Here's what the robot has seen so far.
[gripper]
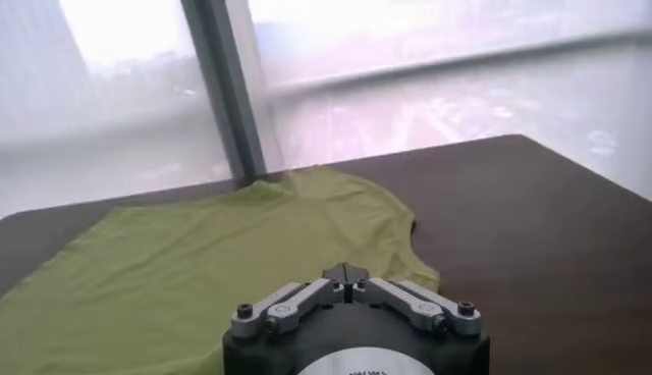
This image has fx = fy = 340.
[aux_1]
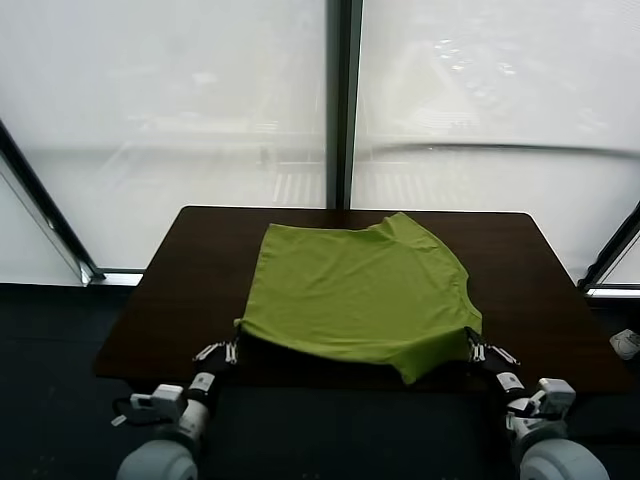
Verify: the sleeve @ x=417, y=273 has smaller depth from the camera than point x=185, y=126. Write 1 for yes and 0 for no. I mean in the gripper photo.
1
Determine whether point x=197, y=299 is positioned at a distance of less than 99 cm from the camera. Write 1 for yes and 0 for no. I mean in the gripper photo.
1
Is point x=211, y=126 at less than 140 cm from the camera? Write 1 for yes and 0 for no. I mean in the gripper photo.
1
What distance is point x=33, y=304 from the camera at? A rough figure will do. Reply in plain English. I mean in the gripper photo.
That's 45 cm.
